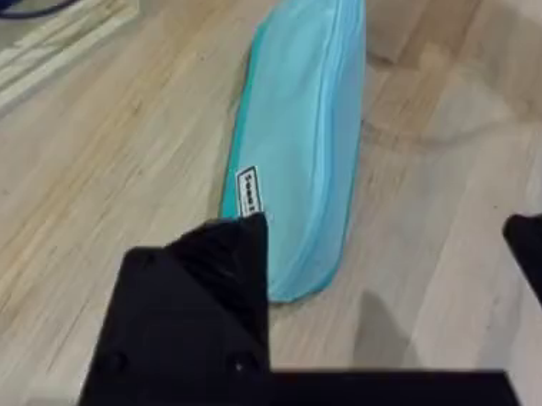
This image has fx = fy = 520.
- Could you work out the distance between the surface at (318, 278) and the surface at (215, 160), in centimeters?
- 11 centimeters
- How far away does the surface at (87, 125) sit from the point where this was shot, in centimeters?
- 35 centimeters
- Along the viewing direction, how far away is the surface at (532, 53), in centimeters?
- 47 centimeters
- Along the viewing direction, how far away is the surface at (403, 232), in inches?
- 15 inches
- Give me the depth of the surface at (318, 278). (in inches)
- 12 inches
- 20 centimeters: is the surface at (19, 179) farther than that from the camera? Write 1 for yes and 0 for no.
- 1
